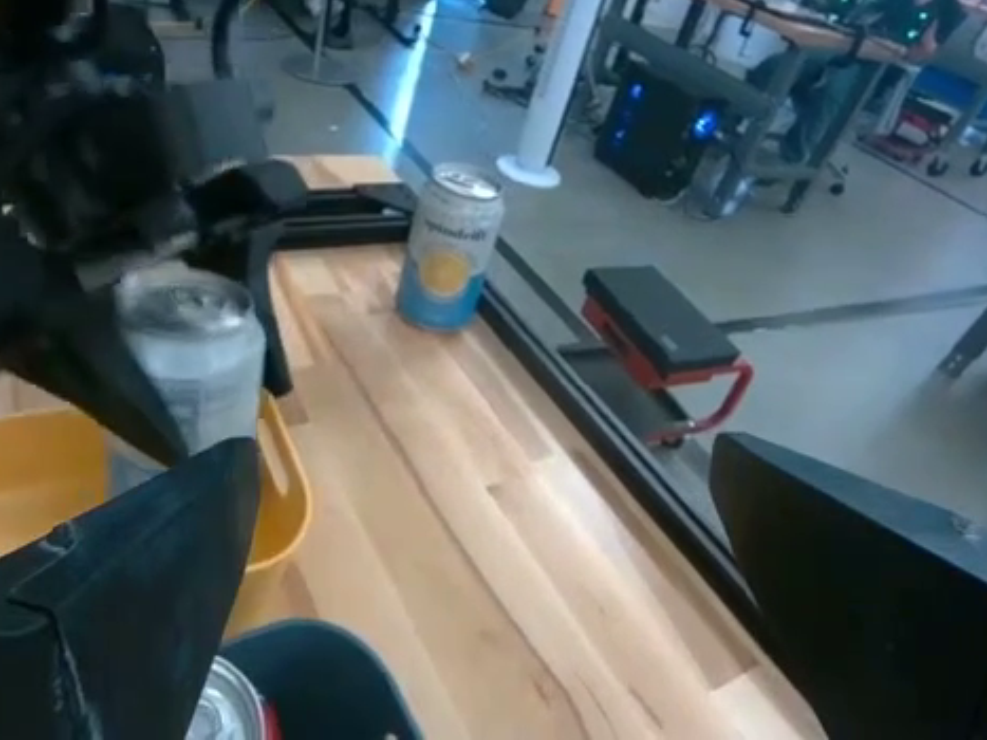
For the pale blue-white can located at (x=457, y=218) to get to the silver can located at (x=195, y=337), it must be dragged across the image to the left.
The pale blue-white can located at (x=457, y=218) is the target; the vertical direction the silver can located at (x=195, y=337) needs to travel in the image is up.
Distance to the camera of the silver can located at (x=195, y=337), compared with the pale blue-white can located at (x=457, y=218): closer.
